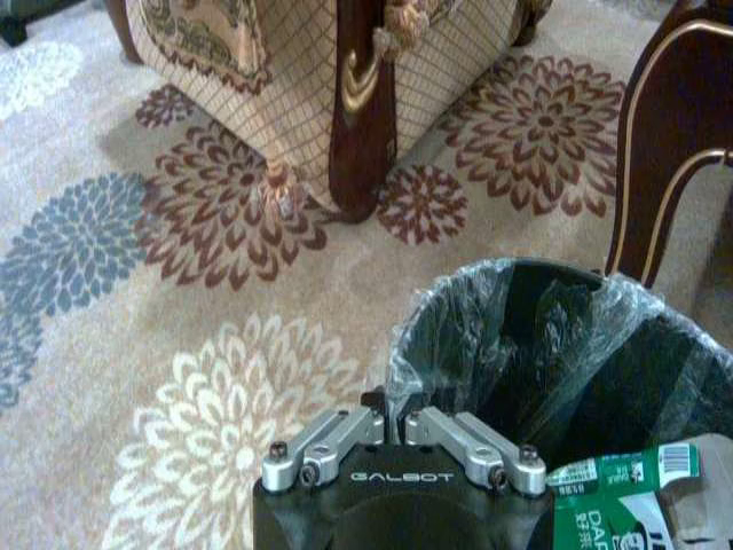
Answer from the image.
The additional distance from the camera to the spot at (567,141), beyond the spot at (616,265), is 40.3 centimetres.
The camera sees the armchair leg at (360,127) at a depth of 77.2 centimetres.
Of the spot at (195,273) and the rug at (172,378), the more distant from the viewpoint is the spot at (195,273).
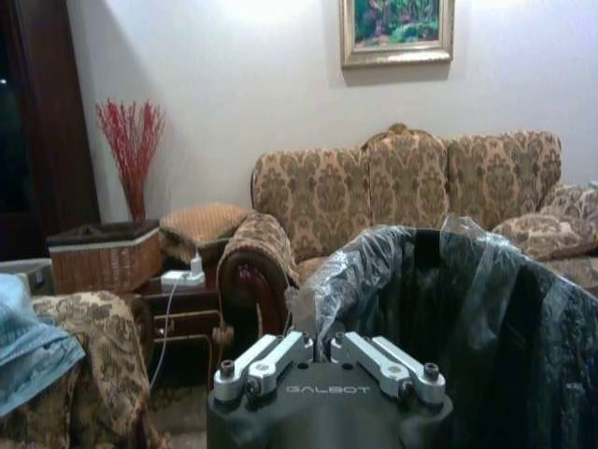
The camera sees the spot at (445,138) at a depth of 226.8 centimetres.
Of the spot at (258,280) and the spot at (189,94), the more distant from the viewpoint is the spot at (189,94).
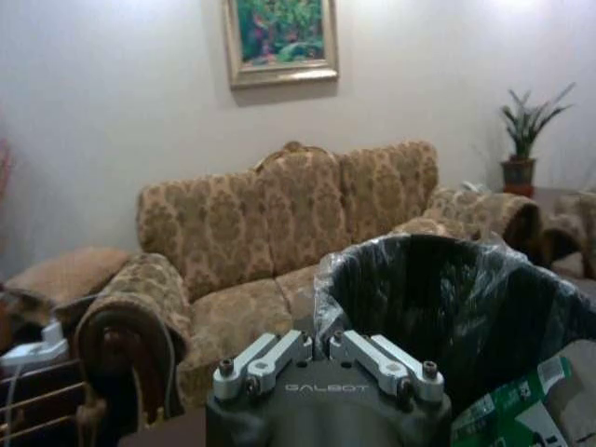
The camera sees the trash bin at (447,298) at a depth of 34.5 centimetres.
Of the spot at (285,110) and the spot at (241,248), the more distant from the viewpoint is the spot at (285,110).
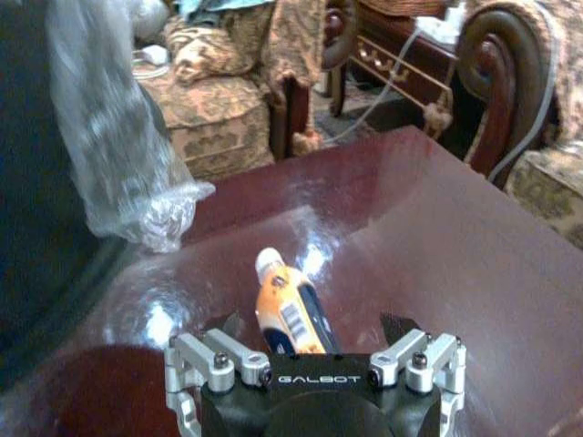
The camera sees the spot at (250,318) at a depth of 33.3 centimetres.
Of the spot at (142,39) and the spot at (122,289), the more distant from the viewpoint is the spot at (142,39).
